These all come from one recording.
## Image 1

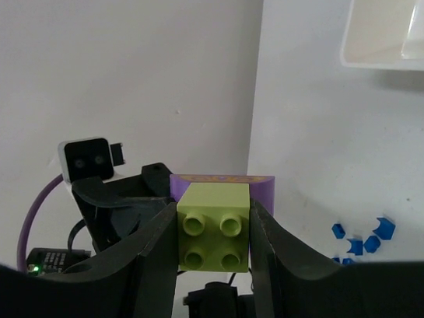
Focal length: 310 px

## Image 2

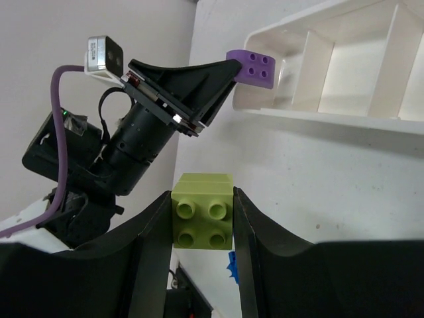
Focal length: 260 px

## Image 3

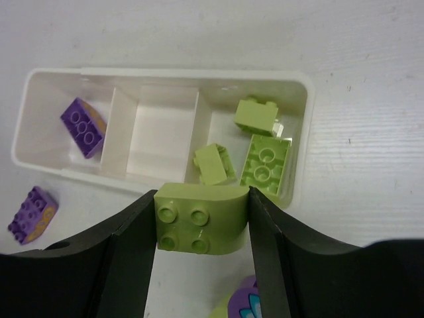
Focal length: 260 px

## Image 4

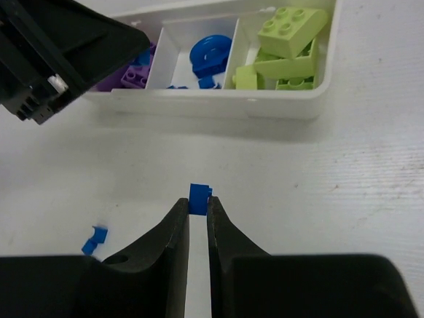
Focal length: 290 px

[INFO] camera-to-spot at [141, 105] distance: 0.305 metres
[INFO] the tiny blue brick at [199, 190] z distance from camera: 0.149 metres
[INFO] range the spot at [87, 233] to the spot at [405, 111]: 0.340 metres
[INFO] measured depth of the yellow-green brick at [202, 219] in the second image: 0.129 metres
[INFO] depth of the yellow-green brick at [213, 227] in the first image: 0.129 metres
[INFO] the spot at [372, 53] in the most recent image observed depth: 0.254 metres
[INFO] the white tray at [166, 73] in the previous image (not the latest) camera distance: 0.203 metres
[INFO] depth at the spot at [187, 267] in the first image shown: 0.130 metres
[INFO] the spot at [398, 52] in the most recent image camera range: 0.245 metres
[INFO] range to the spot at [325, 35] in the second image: 0.260 metres
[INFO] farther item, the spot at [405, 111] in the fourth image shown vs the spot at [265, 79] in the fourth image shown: the spot at [265, 79] in the fourth image shown
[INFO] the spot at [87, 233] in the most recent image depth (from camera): 0.331 metres
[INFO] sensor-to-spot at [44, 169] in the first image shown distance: 0.699 metres
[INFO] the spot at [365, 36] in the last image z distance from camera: 0.260 metres
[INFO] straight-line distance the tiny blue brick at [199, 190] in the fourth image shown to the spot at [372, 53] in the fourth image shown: 0.212 metres
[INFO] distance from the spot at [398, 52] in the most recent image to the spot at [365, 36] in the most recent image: 0.031 metres
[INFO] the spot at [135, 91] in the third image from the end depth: 0.276 metres
